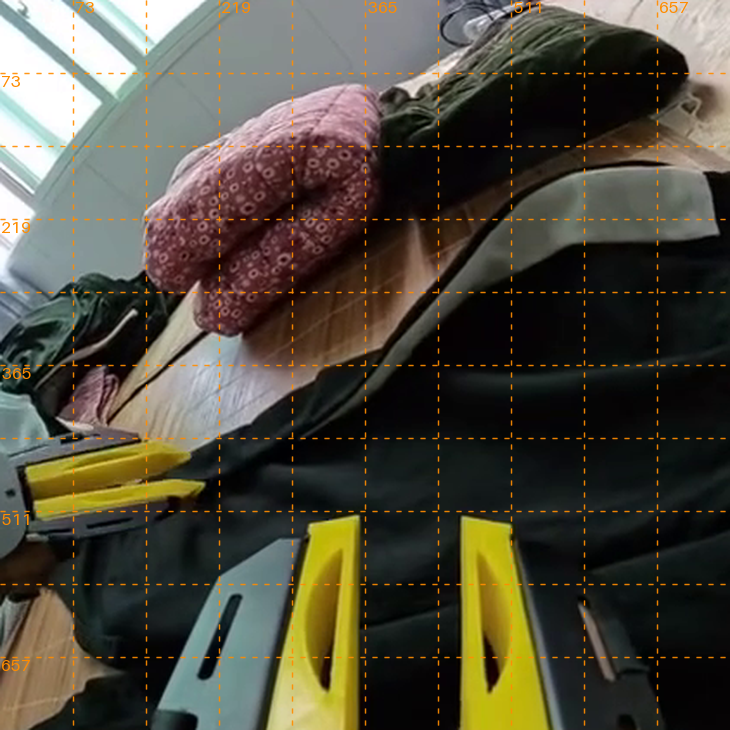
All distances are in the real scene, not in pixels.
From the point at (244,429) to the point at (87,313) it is 0.89 m.
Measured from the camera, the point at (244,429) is 0.44 m away.
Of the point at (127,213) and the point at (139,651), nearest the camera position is the point at (139,651).
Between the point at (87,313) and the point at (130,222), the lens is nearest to the point at (87,313).
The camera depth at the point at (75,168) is 2.48 m.
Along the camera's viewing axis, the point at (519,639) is 0.07 m out.
